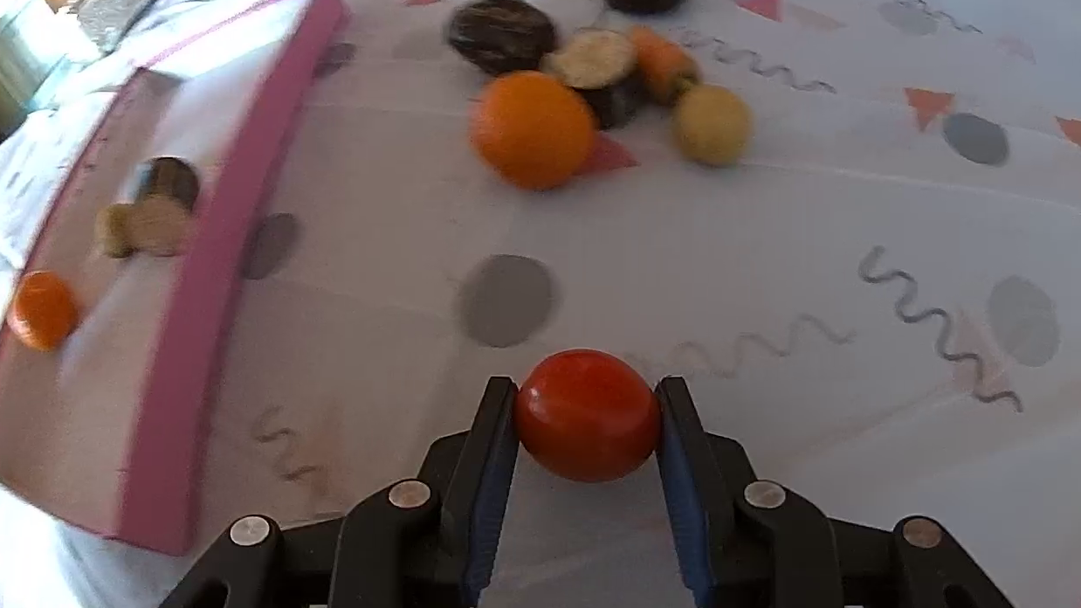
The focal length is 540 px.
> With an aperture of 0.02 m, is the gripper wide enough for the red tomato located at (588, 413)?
no
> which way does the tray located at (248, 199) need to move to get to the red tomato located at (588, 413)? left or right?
right
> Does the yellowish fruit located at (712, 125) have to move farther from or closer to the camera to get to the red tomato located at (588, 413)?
closer
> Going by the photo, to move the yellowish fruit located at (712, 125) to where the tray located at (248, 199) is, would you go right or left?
left
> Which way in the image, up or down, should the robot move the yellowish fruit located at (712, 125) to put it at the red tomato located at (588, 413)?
down
